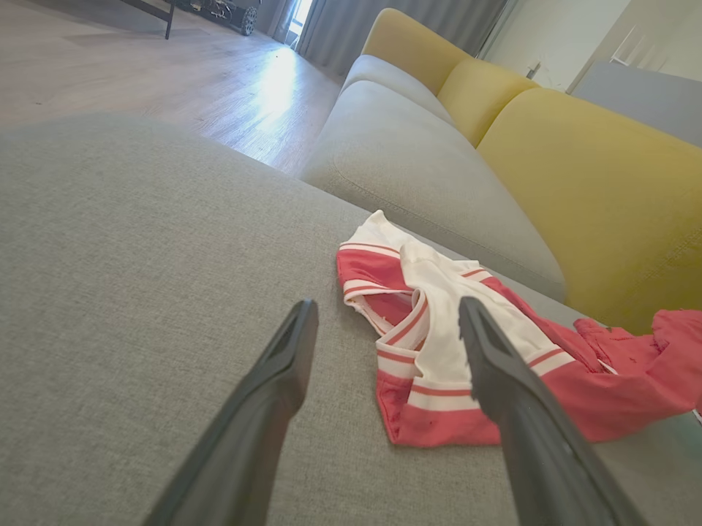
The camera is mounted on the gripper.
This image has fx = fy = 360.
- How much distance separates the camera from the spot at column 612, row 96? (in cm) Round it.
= 133
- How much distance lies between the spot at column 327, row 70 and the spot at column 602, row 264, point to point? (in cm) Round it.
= 318
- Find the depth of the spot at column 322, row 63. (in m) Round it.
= 3.38
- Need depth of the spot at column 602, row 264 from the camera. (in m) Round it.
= 0.68
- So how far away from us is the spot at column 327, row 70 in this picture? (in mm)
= 3260
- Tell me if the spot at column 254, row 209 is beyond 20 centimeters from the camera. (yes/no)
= Yes.
